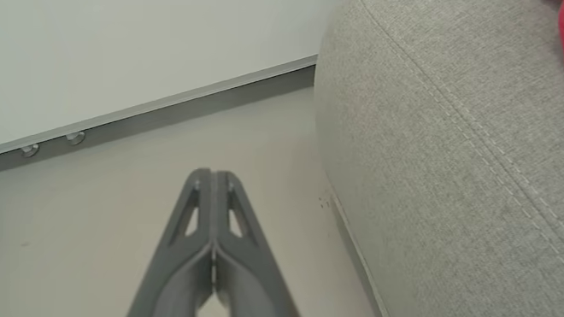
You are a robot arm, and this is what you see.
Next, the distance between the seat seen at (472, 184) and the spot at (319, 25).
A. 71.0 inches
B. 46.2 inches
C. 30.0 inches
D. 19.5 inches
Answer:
D
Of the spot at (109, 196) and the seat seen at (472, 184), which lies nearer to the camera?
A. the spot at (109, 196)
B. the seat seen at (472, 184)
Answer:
B
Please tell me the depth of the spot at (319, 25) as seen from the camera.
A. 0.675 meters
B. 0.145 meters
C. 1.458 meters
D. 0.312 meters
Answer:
A
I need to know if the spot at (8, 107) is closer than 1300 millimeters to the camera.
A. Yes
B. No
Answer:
A
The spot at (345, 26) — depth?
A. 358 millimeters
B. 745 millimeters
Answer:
A
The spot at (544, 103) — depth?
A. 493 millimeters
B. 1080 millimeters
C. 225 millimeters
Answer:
C
